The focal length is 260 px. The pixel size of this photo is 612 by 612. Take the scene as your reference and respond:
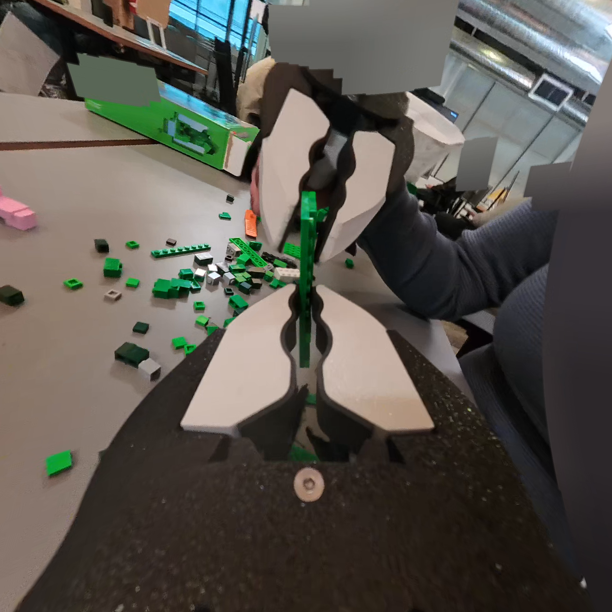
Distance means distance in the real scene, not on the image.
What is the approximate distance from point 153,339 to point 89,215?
6.86 inches

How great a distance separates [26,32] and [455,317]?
9.857 ft

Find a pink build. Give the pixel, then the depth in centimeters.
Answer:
(17, 214), 20.3 centimeters

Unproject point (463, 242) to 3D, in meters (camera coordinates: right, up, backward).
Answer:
(0.204, 0.082, -0.331)

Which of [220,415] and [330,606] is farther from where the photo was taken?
[220,415]

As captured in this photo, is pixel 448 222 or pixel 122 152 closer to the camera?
pixel 122 152

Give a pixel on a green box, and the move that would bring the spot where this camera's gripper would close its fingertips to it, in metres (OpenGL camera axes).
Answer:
(185, 132), offset (-0.228, 0.319, -0.343)

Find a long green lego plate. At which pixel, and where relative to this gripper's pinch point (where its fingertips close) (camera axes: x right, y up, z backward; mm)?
[306, 265], offset (0, 9, 32)

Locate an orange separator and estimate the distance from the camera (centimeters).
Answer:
[251, 223], 37.9 centimeters

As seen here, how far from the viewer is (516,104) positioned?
493.6 centimetres

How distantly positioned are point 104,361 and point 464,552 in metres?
0.191

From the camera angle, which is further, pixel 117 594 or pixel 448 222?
pixel 448 222

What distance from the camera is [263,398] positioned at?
0.070 meters

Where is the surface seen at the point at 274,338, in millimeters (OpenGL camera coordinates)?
(-11, -12, -91)

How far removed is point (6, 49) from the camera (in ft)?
5.386

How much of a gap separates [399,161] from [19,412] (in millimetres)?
238

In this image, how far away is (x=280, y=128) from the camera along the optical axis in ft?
0.420

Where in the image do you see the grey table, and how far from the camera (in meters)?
(116, 199), 0.299 meters

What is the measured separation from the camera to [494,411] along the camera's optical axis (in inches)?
10.40

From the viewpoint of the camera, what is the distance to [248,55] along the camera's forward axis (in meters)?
1.467

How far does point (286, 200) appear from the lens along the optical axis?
117 mm

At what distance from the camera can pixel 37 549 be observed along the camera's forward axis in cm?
9.8
